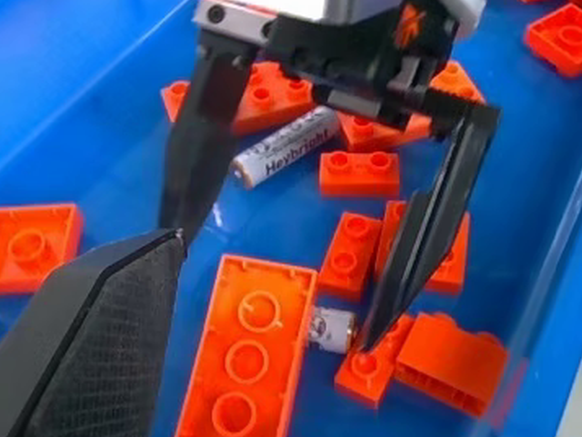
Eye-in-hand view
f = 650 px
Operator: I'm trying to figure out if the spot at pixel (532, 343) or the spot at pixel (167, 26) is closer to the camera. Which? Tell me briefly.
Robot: Going with the spot at pixel (532, 343).
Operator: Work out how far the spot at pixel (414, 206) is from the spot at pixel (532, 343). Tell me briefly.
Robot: About 5.5 cm apart.
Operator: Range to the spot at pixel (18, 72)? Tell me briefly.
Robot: Estimated at 25.0 cm.
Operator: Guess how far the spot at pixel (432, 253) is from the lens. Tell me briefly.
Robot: Approximately 18.0 cm.
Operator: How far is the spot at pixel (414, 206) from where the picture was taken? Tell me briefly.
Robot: It's about 18.4 cm away.
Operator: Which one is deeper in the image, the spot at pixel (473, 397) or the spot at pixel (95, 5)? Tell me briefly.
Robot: The spot at pixel (95, 5) is the more distant one.
